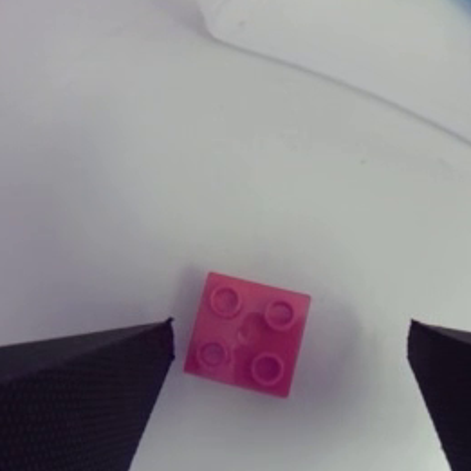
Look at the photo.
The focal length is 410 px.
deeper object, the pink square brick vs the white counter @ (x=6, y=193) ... the white counter
